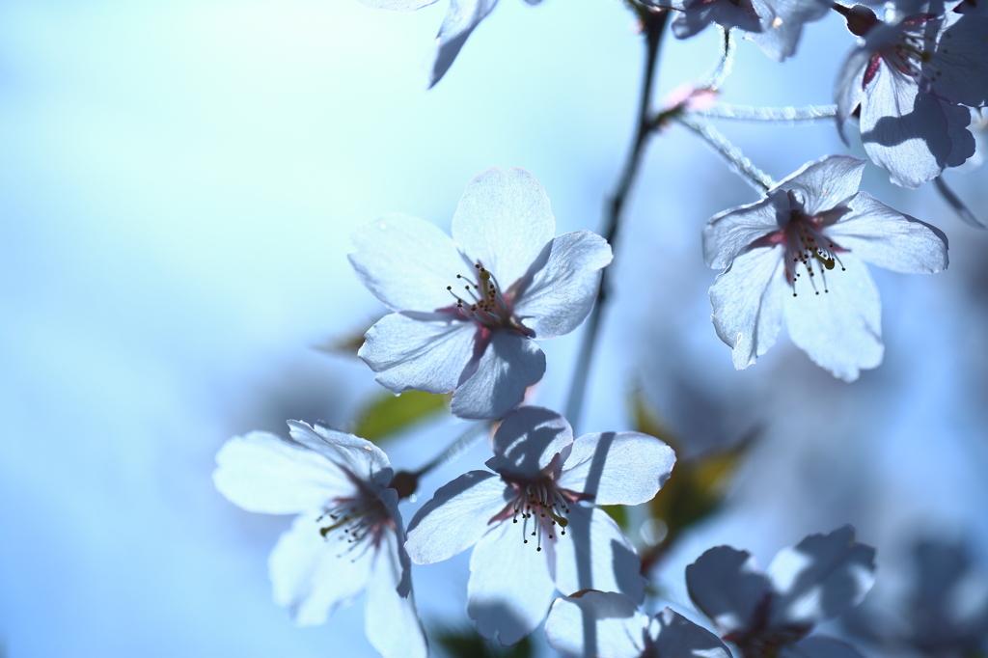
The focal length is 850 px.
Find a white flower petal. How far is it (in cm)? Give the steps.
Position in the image: (276, 476)
Edge pixels: (216, 463), (355, 489)
Size in pixels = sqrt((355 - 216)**2 + (489 - 463)**2) = 141 px
True size ~ 1.8 cm
Depth = focal length * true size / size in pixels = 850 * 1.8 / 141 = 10.9 cm
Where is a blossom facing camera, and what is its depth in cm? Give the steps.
Position in the image: (541, 518)
Edge pixels: (419, 563), (660, 441)
Size in pixels = sqrt((660 - 419)**2 + (563 - 441)**2) = 270 px
True size ~ 3.2 cm
Depth = focal length * true size / size in pixels = 850 * 3.2 / 270 = 10.1 cm
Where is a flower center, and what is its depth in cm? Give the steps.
Position in the image: (808, 247)
Edge pixels: (790, 191), (819, 293)
Size in pixels = sqrt((819 - 790)**2 + (293 - 191)**2) = 106 px
True size ~ 1.4 cm
Depth = focal length * true size / size in pixels = 850 * 1.4 / 106 = 11.2 cm
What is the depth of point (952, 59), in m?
0.097
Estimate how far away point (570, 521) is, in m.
0.102
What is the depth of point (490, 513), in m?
0.102
